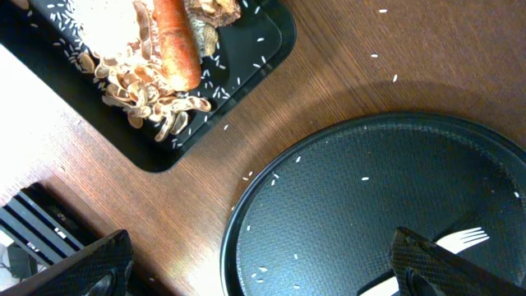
> How far is the fingertip position from the carrot?
~0.178 meters
> Figure out if the end effector must move up or down in its own image frame to point at the black tray at (29, 33).
Up
> how much to nudge the hand left or right for the black tray at (29, 33)
0.224 meters to the left
> I'm aiming for the white plastic fork: left or right from here?
Right
